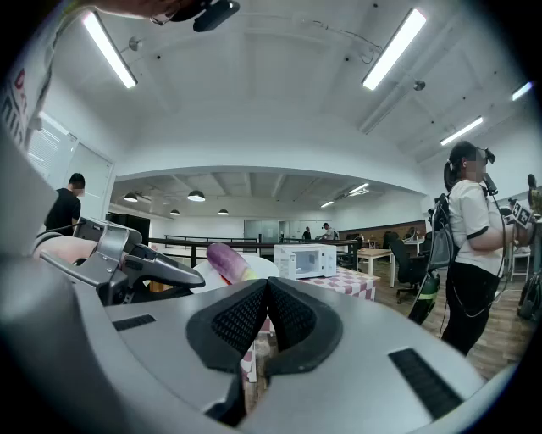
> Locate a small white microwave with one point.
[305, 261]
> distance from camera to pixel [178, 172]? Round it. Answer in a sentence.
I'd say 2.0 m.
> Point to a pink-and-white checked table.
[349, 282]
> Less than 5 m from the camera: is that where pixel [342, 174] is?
yep
